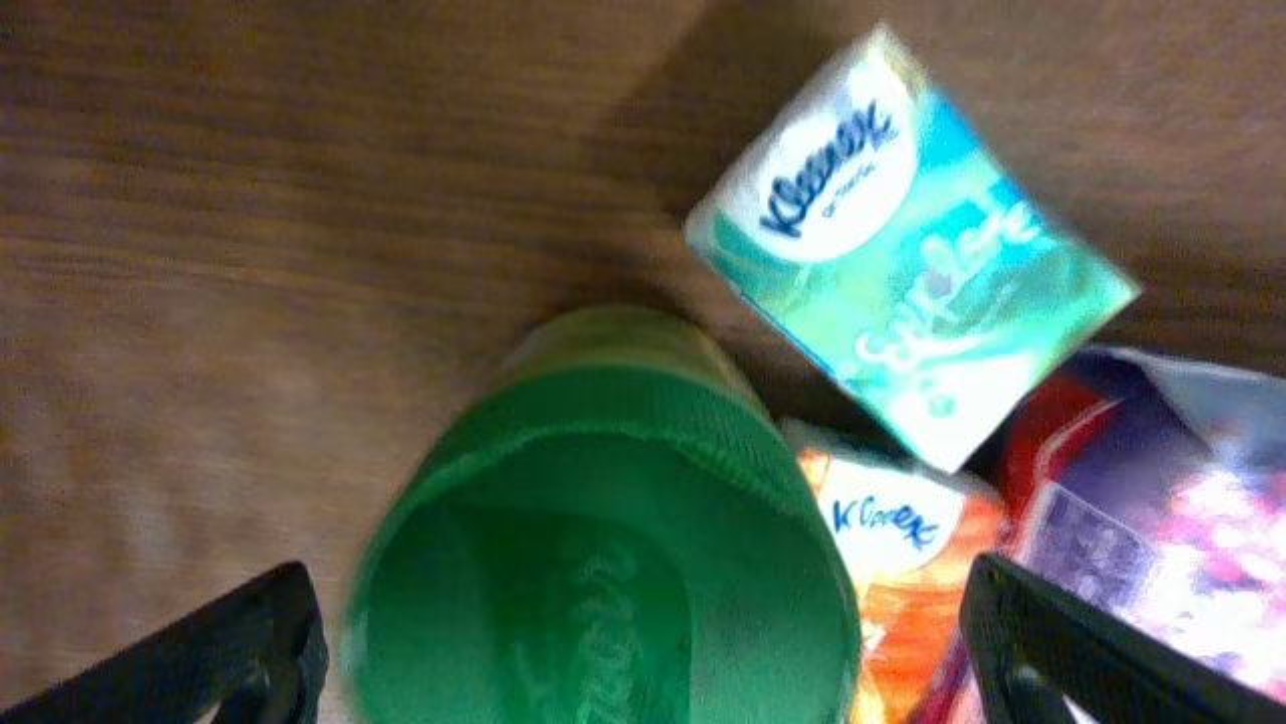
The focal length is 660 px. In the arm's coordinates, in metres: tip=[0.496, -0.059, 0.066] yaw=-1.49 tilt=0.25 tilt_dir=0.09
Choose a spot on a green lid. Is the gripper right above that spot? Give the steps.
Green lid: at (605, 580)
Going straight down, the gripper lands at: (639, 594)
Offset right in the image ≈ -0.004 m
Offset up in the image ≈ 0.010 m
Image right, in the arm's axes = (cos(yaw), sin(yaw)) = (cos(-1.49), sin(-1.49)) = (0.081, -0.997)
Image up, in the arm's axes = (-sin(yaw), cos(yaw)) = (0.997, 0.081)
Move = offset right * image right + offset up * image up = -0.004 * (0.081, -0.997) + 0.010 * (0.997, 0.081) = (0.010, 0.005) m
New position = tip + move = (0.496, -0.059) + (0.010, 0.005) = (0.506, -0.054) m
Distance to move = sqrt(0.010^2 + 0.005^2) = 0.011 m
Lined up (within 0.02 m)? 0.011 < 0.02, so yes
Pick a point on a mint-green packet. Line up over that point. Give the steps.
Mint-green packet: at (869, 228)
Going straight down, the gripper lands at: (639, 594)
Offset right in the image ≈ 0.041 m
Offset up in the image ≈ 0.053 m
Image right, in the arm's axes = (cos(yaw), sin(yaw)) = (cos(-1.49), sin(-1.49)) = (0.081, -0.997)
Image up, in the arm's axes = (-sin(yaw), cos(yaw)) = (0.997, 0.081)
Move = offset right * image right + offset up * image up = 0.041 * (0.081, -0.997) + 0.053 * (0.997, 0.081) = (0.056, -0.037) m
New position = tip + move = (0.496, -0.059) + (0.056, -0.037) = (0.552, -0.096) m
Distance to move = sqrt(0.056^2 + (-0.037)^2) = 0.067 m
Already lined up (within 0.02 m)? 0.067 >= 0.02, so no
